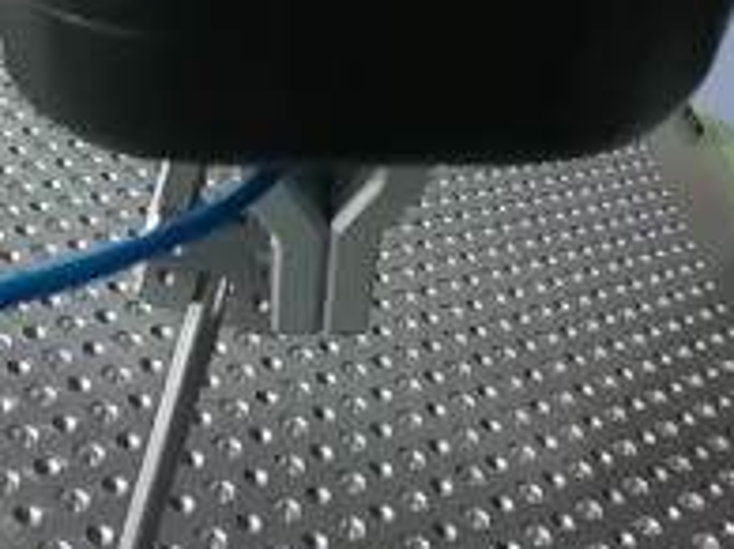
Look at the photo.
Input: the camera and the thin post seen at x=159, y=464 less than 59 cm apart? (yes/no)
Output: Yes.
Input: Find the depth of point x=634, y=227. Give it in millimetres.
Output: Approximately 598 mm.
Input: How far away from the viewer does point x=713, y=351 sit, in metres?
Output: Approximately 0.509 m.
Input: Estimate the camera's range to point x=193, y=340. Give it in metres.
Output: Approximately 0.231 m.
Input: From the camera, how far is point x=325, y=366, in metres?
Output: Approximately 0.406 m.
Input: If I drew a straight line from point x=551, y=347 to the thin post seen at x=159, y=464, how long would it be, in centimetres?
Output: Approximately 24.9 cm.
